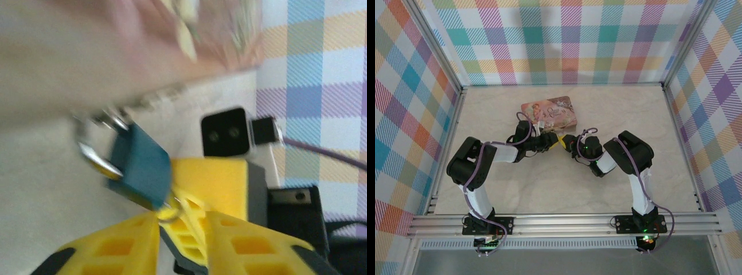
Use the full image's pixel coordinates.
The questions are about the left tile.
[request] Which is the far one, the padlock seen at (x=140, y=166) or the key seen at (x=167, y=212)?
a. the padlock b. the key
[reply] b.
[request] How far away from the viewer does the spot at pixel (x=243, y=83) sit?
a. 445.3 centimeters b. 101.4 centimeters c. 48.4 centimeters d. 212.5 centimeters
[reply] c.
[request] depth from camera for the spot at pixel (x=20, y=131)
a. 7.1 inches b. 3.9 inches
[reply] b.
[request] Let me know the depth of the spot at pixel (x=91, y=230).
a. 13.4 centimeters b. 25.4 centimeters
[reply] a.
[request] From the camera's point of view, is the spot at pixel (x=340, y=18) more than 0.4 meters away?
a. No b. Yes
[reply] b.
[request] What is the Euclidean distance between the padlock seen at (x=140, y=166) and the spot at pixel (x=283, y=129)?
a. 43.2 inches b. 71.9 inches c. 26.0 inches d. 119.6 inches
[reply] c.
